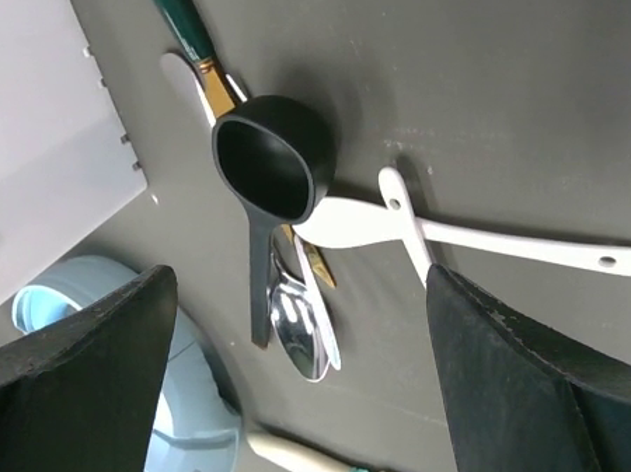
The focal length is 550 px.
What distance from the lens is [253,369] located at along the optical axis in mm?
356

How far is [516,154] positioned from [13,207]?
0.202 m

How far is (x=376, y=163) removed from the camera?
20.1 cm

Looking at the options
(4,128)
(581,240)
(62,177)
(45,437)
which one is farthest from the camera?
(62,177)

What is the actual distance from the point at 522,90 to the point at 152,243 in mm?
241

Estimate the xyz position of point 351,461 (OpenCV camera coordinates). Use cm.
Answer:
(2.3, 14.2, 35.4)

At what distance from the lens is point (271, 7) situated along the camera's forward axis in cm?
18.5

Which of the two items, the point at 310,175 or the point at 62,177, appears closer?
the point at 310,175

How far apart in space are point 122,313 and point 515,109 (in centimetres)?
12.2

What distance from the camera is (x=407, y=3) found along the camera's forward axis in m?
0.159

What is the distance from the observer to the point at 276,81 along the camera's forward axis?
8.01 inches

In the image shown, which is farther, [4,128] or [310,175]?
[4,128]

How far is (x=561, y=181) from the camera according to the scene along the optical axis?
0.166m

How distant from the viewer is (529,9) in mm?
142

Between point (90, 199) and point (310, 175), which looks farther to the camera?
point (90, 199)

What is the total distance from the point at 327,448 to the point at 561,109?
0.918 feet

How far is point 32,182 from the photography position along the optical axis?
0.238 metres

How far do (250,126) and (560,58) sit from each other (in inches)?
4.10

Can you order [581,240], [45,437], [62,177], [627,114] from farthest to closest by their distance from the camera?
1. [62,177]
2. [581,240]
3. [627,114]
4. [45,437]

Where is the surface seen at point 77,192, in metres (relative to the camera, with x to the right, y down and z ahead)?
(-0.113, -0.021, 0.259)

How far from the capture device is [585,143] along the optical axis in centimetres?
15.5

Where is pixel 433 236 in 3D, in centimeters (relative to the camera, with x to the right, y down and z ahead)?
(4.3, 0.0, 20.0)

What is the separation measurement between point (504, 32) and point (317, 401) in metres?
0.246
